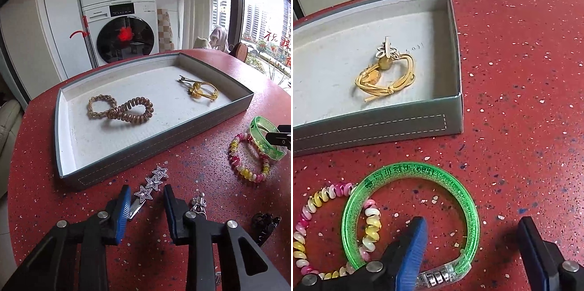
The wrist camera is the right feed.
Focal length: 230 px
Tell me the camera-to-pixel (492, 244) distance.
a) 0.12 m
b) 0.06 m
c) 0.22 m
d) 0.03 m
a

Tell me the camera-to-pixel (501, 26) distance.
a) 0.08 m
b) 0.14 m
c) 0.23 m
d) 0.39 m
c

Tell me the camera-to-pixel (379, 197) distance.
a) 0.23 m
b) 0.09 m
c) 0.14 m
c

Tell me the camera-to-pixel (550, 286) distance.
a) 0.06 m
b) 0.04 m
a

